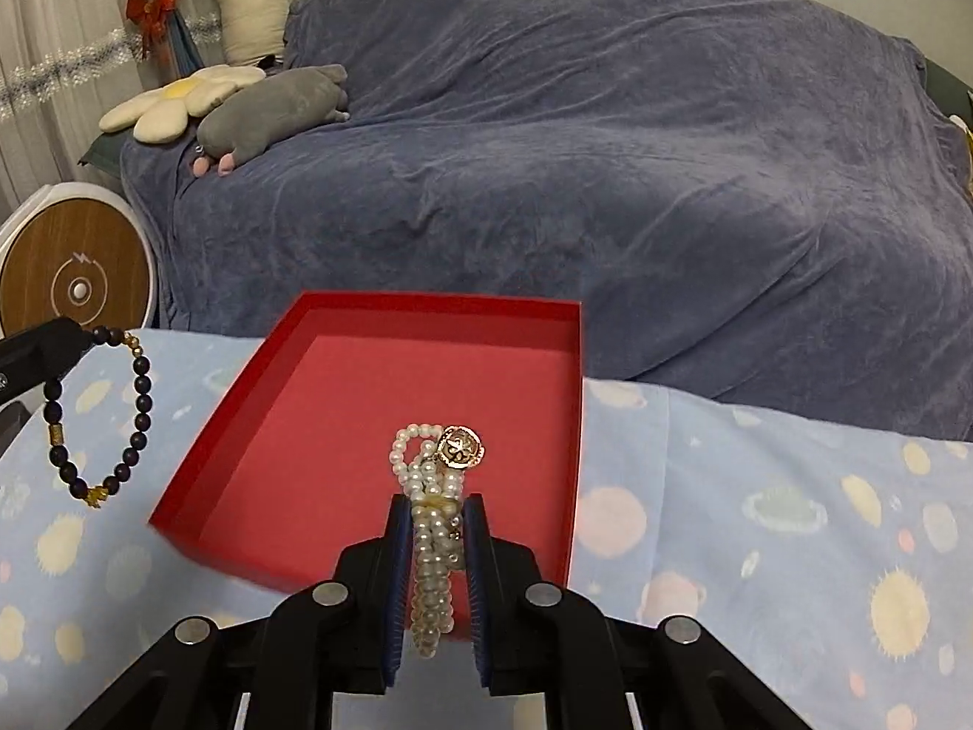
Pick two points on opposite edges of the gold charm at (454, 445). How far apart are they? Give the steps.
Actual size ≈ 1.4 cm
Edge pixels: (438, 437), (481, 459)
Apparent size = √((481 - 438)² + (459 - 437)²) = 48 px
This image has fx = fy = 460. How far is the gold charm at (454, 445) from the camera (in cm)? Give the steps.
Depth = focal length × actual size / apparent size = 460 × 1.4 / 48 = 13.4 cm
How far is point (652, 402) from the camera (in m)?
0.31
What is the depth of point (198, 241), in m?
0.96
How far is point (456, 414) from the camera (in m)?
0.33
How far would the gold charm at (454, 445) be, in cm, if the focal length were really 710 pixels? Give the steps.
Depth = focal length × actual size / apparent size = 710 × 1.4 / 48 = 20.7 cm
